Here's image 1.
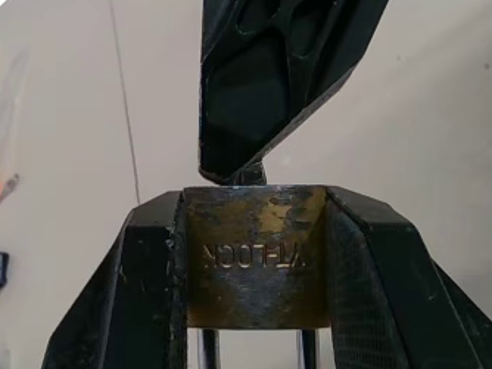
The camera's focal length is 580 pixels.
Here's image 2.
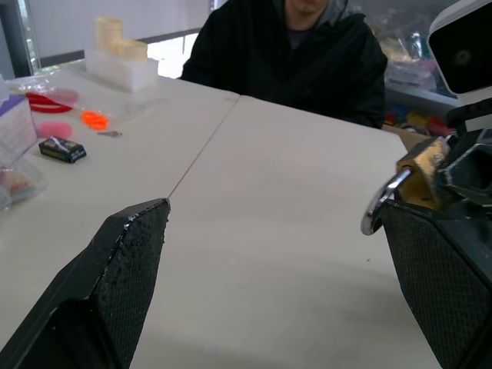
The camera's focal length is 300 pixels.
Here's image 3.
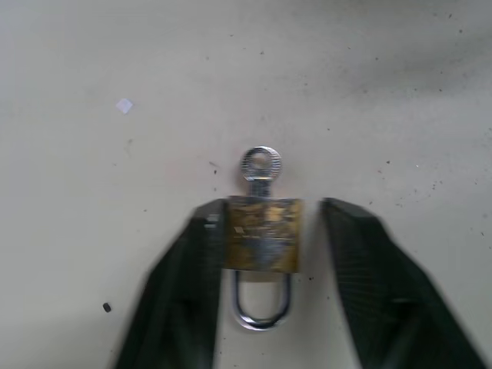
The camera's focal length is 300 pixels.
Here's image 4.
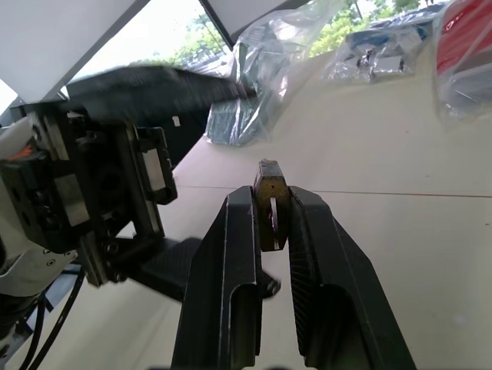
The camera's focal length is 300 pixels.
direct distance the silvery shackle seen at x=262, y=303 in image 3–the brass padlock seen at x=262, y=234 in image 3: 0.9 in.
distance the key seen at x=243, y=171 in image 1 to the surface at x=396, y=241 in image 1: 1.5 in.
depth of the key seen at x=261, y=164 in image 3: 4.1 in.
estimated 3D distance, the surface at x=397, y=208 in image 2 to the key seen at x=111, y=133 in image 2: 16.9 in.
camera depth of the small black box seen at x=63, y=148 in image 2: 14.3 in.
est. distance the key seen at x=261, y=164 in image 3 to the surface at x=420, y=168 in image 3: 2.1 in.
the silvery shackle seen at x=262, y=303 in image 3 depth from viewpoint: 3.9 in.
